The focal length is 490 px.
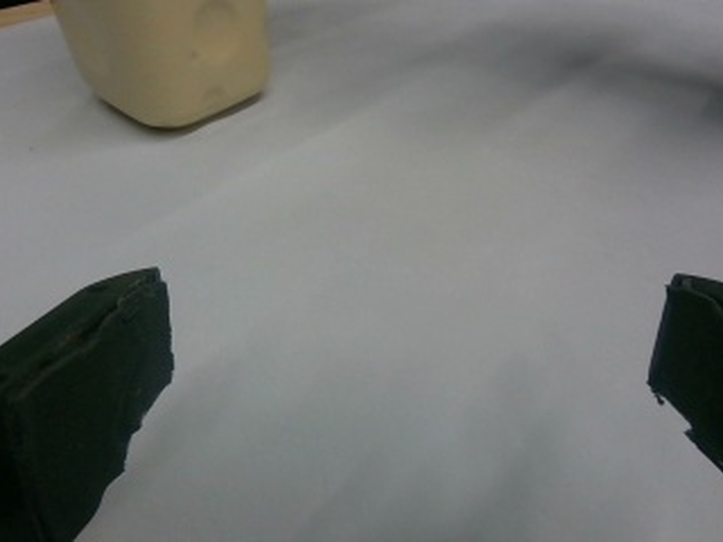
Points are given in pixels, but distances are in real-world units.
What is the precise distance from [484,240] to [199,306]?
120 mm

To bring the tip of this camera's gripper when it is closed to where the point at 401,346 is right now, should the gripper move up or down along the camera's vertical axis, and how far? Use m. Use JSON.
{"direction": "down", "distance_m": 0.025}

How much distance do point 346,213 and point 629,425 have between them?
13.5cm

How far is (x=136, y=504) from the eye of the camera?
0.13m

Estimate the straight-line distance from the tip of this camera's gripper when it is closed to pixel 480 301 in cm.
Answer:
8.5

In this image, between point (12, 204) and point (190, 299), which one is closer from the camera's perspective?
point (190, 299)

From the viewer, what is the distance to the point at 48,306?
0.581 ft

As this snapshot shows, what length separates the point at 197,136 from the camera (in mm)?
255

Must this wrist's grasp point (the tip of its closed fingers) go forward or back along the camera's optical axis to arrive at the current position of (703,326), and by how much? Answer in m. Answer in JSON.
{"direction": "back", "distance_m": 0.037}

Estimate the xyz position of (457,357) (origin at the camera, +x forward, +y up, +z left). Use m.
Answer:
(0.170, -0.030, -0.033)

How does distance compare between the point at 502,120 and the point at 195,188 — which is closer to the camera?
the point at 195,188

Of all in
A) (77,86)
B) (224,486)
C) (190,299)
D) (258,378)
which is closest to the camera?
(224,486)

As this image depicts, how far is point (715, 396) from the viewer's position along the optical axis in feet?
0.24

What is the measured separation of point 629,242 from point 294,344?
0.15 meters

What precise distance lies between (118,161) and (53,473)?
21.1cm

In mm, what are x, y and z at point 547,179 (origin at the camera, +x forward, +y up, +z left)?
(243, 46, -93)

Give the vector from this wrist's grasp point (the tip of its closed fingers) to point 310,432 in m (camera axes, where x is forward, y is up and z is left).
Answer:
(0.038, -0.047, 0.026)

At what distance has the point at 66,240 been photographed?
20.0cm

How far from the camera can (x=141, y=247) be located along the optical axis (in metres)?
0.20

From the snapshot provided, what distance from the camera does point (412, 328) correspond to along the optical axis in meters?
0.18

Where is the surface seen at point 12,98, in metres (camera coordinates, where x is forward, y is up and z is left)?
(0.273, 0.097, 0.195)

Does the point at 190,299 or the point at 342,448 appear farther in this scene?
the point at 190,299

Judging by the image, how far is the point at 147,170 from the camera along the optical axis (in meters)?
0.23

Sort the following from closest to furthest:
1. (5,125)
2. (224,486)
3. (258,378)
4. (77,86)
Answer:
(224,486)
(258,378)
(5,125)
(77,86)

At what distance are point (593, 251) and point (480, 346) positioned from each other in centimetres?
7.6

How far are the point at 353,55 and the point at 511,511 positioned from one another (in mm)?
291

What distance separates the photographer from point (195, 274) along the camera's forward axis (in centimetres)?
19.1
